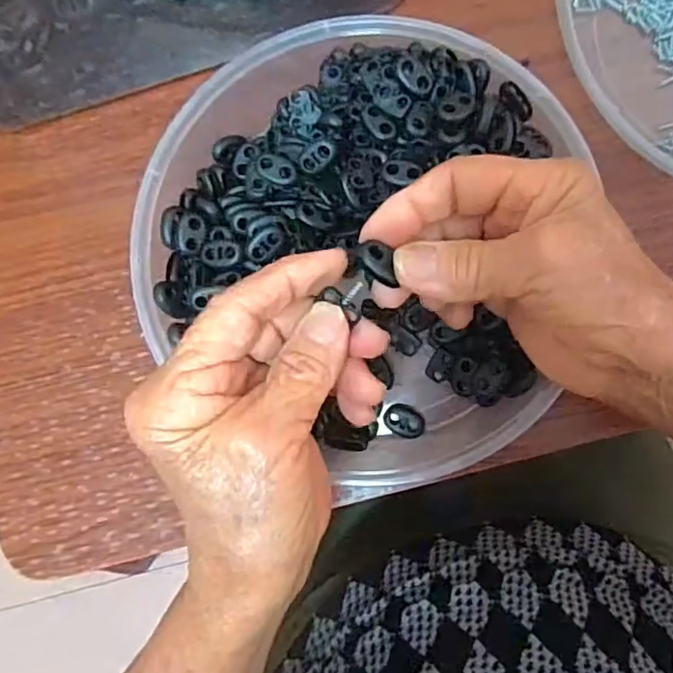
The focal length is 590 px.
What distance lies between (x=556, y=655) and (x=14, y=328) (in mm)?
326

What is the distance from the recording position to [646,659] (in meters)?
0.272

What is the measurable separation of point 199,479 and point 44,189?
0.233 meters

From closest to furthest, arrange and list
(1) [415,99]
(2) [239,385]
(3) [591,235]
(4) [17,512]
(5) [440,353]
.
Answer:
1. (3) [591,235]
2. (2) [239,385]
3. (1) [415,99]
4. (5) [440,353]
5. (4) [17,512]

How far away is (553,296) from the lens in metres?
0.187

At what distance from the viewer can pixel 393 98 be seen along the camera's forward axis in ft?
0.907

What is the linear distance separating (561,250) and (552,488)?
0.329 m

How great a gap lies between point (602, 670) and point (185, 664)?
0.185m

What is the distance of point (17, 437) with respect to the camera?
1.134 ft

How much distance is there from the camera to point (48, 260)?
1.145 ft

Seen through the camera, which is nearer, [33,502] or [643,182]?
[643,182]

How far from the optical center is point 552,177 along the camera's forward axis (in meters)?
0.201

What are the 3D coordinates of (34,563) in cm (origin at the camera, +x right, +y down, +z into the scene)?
(-15.3, 11.8, 34.2)

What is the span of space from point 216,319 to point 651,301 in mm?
147

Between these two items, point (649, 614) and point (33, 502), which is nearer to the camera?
point (649, 614)

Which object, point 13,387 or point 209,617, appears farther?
point 13,387

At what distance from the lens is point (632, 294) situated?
0.181m

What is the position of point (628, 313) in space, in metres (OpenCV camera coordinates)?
(0.098, -0.008, 0.182)

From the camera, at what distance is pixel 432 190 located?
0.219 meters

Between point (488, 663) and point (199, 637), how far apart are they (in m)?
0.141

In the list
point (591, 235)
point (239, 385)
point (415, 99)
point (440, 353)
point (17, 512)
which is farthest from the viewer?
point (17, 512)

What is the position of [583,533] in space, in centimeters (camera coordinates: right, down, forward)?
(15.9, 12.3, 35.3)

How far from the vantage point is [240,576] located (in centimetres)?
20.6
